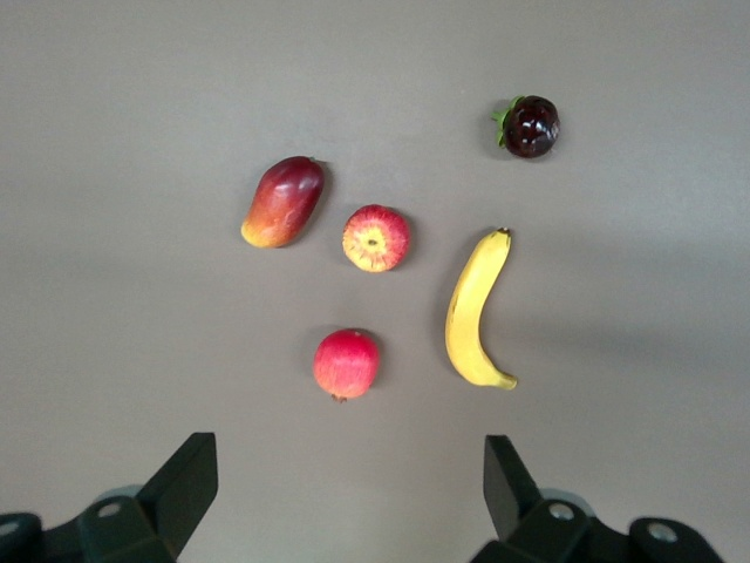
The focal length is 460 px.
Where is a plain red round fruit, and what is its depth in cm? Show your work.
Pixel: (347, 357)
Edge pixels: (322, 388), (371, 339)
Span in pixels = √((371 − 322)² + (388 − 339)²) = 69 px
Physical span ≈ 8.0 cm
Depth = focal length × physical span ÷ span in pixels = 460 × 8.0 ÷ 69 = 53.3 cm
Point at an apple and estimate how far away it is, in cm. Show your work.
Pixel: (376, 233)
Edge pixels: (348, 220), (403, 257)
Span in pixels = √((403 − 348)² + (257 − 220)²) = 66 px
Physical span ≈ 7.2 cm
Depth = focal length × physical span ÷ span in pixels = 460 × 7.2 ÷ 66 = 50.2 cm
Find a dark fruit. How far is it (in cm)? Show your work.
Pixel: (530, 123)
Edge pixels: (525, 96), (525, 157)
Span in pixels = 157 − 96 = 61 px
Physical span ≈ 5.9 cm
Depth = focal length × physical span ÷ span in pixels = 460 × 5.9 ÷ 61 = 44.5 cm
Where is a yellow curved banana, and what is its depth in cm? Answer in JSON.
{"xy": [470, 360], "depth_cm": 52.7}
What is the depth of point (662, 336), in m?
0.523
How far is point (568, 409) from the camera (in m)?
0.555
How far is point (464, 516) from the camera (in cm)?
60.2
